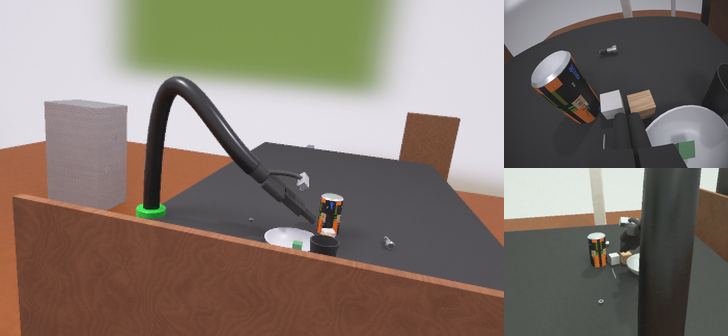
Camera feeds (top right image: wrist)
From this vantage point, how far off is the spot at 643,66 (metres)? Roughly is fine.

0.25 m.

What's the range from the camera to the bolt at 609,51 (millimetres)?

291 mm.

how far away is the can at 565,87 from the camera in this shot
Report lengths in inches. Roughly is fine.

4 in.

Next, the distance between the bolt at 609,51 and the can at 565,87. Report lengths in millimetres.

208 mm.

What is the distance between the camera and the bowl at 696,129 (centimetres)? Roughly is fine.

12 cm.

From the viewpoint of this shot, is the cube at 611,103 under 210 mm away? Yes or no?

Yes.

